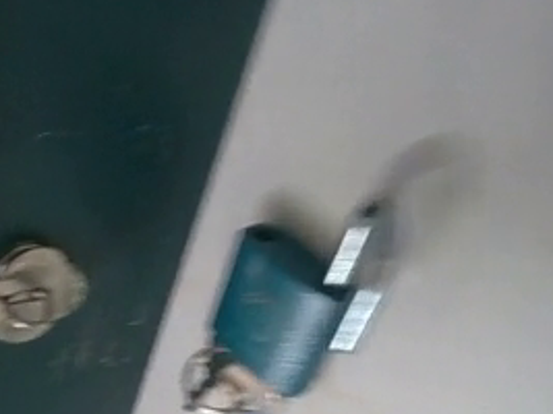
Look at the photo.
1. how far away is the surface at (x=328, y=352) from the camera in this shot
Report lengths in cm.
15.6 centimetres
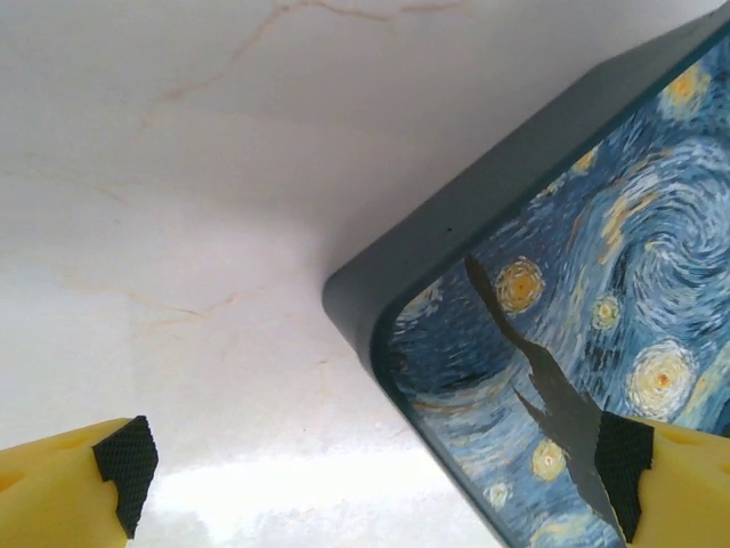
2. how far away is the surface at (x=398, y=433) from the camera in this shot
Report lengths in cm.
18.7 centimetres
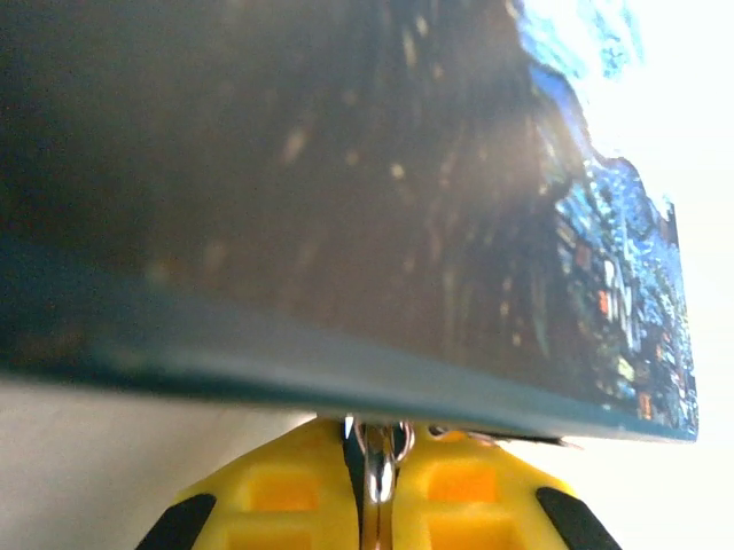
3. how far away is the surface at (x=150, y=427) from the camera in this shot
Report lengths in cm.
8.5 centimetres
